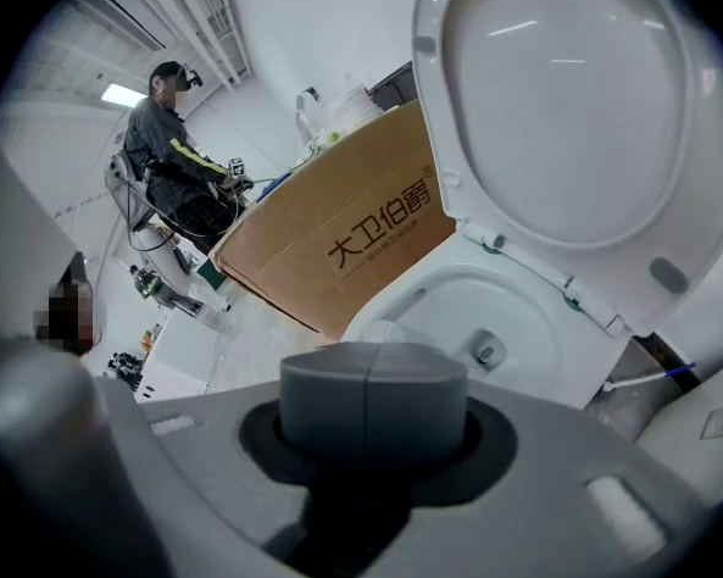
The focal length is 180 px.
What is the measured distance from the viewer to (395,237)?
0.541m

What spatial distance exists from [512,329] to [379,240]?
0.409 meters

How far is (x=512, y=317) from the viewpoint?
11.55 inches

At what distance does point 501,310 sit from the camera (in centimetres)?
31.6

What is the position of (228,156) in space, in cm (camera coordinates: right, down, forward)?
(-252.8, -241.5, 257.1)

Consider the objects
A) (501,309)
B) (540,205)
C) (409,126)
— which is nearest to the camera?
(540,205)

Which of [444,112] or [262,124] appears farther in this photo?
[262,124]

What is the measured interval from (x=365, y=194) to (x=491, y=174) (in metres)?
0.312

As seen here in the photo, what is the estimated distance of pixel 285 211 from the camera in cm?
39.7

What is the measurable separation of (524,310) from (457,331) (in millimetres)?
168

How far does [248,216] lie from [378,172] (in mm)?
331

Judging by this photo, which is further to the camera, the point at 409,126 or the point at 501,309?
the point at 409,126

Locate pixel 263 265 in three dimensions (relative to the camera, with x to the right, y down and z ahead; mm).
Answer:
(-256, -60, 454)

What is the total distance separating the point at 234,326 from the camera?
183.0cm

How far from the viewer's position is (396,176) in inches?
17.11

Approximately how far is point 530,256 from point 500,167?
0.142 metres

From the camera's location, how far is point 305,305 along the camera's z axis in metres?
0.576

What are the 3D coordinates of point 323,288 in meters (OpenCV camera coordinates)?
(-0.116, -0.002, 0.562)

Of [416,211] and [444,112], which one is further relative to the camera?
[416,211]

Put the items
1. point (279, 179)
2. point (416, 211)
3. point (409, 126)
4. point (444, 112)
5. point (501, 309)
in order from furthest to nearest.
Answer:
point (279, 179)
point (416, 211)
point (409, 126)
point (501, 309)
point (444, 112)

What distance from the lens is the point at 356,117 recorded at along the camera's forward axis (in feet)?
1.175

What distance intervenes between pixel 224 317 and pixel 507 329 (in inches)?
112.11

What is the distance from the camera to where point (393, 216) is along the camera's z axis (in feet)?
1.640
